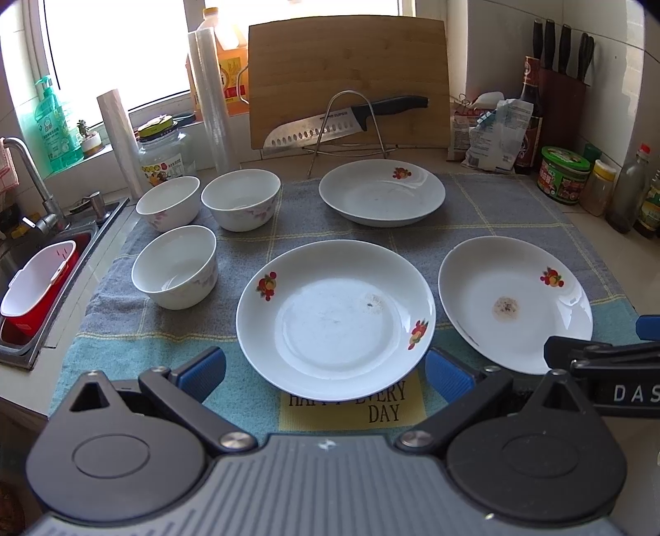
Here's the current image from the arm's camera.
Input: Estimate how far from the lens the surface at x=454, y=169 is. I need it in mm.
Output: 514 millimeters
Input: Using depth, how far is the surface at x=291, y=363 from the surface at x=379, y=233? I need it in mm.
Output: 208 millimeters
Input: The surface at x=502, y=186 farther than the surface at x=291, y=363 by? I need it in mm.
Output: 205 millimeters
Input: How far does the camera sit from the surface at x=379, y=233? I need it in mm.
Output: 386 millimeters
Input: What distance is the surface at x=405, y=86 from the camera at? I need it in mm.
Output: 434 millimeters
